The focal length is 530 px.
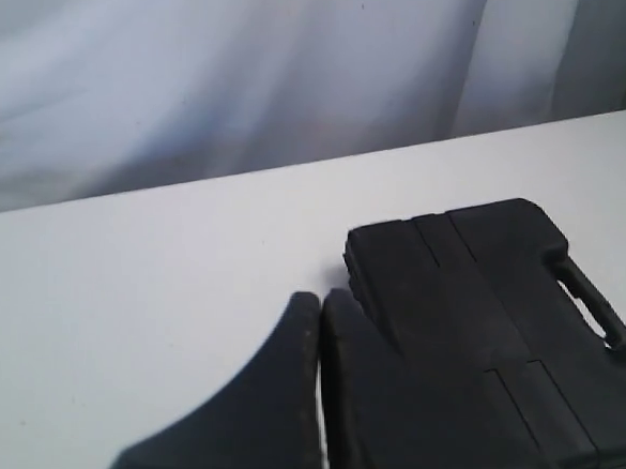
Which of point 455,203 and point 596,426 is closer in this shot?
point 596,426

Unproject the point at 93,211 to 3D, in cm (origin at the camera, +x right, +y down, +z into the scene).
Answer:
(-27.4, -2.9, 66.3)

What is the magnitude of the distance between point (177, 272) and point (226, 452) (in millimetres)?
544

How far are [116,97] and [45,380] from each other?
1.292ft

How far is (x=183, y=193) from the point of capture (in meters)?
0.676

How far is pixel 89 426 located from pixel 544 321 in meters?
0.395

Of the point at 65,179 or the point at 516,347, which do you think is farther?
the point at 65,179

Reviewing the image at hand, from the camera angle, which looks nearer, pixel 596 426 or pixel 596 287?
pixel 596 426

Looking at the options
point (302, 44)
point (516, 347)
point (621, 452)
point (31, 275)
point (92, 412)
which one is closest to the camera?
point (621, 452)

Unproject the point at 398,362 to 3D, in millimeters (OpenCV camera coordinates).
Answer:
(14, 21, 87)

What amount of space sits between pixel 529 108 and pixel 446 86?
0.488 ft

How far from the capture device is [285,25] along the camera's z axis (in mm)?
711

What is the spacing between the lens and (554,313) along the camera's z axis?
1.467 ft

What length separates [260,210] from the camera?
2.112 feet

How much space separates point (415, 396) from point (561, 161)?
0.680 metres

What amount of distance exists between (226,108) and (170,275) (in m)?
0.298

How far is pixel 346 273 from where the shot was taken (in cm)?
56.5

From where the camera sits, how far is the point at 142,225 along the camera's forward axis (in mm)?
640

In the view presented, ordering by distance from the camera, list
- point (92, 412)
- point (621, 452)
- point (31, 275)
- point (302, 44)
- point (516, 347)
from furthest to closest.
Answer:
point (302, 44)
point (31, 275)
point (92, 412)
point (516, 347)
point (621, 452)

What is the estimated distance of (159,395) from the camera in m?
0.483

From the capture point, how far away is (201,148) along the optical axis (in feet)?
2.628

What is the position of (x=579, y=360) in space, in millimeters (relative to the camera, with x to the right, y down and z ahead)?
(206, 97, 416)

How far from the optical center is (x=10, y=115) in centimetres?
72.1
